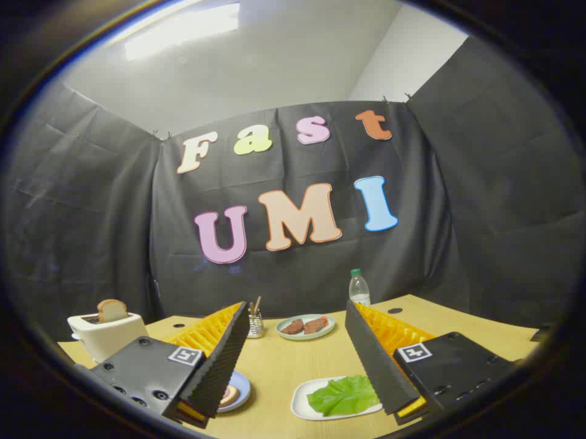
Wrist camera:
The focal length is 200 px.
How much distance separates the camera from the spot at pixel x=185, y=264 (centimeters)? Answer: 100 centimeters.
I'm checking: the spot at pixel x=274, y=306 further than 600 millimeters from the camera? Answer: Yep.
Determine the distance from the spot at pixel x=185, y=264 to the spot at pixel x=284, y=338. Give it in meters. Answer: 0.75 meters.
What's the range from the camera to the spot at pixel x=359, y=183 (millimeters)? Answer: 1027 millimeters.
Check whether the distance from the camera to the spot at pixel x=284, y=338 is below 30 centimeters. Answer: Nope.
